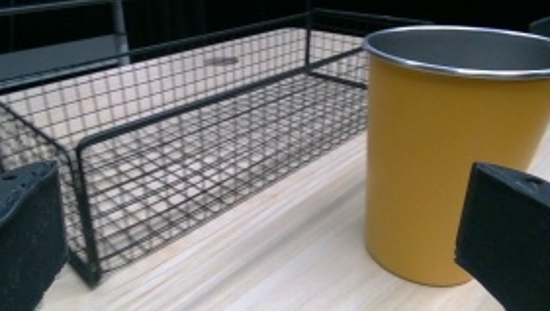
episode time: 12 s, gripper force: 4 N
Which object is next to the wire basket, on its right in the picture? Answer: A cup is next to the wire basket, on its right.
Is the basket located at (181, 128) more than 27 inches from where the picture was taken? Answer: No
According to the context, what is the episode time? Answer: 12 s
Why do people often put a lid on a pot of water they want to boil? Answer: A lid keeps the heat in, so the water boils sooner.
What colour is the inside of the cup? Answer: Grey
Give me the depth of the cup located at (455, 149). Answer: 7.0 inches
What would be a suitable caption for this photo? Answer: A cup and a wire basket stand on a pale wooden surface between two gripper fingers.
